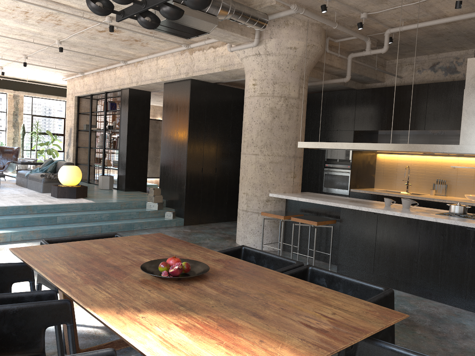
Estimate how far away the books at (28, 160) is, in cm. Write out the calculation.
Edge pixels: (18, 161), (37, 161)
Actual size ≈ 50.9 cm
Apparent size = 37 - 18 = 19 px
Focal length ≈ 410 px
Distance from the camera = focal length × actual size / apparent size = 410 × 50.9 / 19 = 1098.4 cm
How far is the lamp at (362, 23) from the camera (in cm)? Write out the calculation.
Edge pixels: (365, 12), (359, 30)
Actual size ≈ 28.9 cm
Apparent size = √((365 - 359)² + (30 - 12)²) = 19 px
Distance from the camera = focal length × actual size / apparent size = 410 × 28.9 / 19 = 623.6 cm
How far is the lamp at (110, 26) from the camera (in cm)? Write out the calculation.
Edge pixels: (107, 15), (111, 32)
Actual size ≈ 27.9 cm
Apparent size = √((111 - 107)² + (32 - 15)²) = 17 px
Distance from the camera = focal length × actual size / apparent size = 410 × 27.9 / 17 = 672.9 cm
